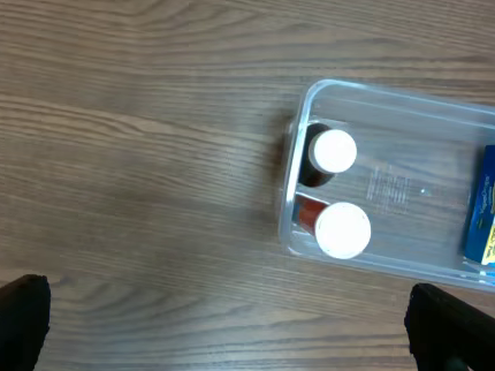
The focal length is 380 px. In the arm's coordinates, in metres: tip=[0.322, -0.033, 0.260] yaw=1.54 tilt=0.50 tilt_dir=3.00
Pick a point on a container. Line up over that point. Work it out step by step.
Container: pixel (421, 135)
Where the gripper would land: (209, 209)
Offset right in the image ≈ 0.214 m
Offset up in the image ≈ 0.077 m
Image right, in the arm's axes = (cos(yaw), sin(yaw)) = (cos(1.54), sin(1.54)) = (0.031, 1.000)
Image up, in the arm's axes = (-sin(yaw), cos(yaw)) = (-1.000, 0.031)
Move = offset right * image right + offset up * image up = 0.214 * (0.031, 1.000) + 0.077 * (-1.000, 0.031) = (-0.070, 0.216) m
Target = tip + move = (0.322, -0.033) + (-0.070, 0.216) = (0.252, 0.183) m
Distance to move = sqrt((-0.070)^2 + 0.216^2) = 0.227 m
Lined up to begin with (within 0.02 m)? 0.227 >= 0.02, so no
